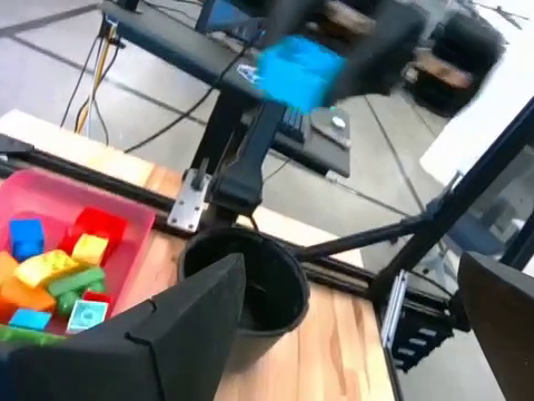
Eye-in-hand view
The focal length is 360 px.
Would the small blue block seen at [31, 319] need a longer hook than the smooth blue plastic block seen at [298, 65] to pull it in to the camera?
yes
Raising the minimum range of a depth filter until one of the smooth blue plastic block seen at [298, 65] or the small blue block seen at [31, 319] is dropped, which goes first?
the smooth blue plastic block
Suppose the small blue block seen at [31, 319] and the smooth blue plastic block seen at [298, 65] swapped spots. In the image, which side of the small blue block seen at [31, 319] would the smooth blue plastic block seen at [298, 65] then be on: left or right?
left
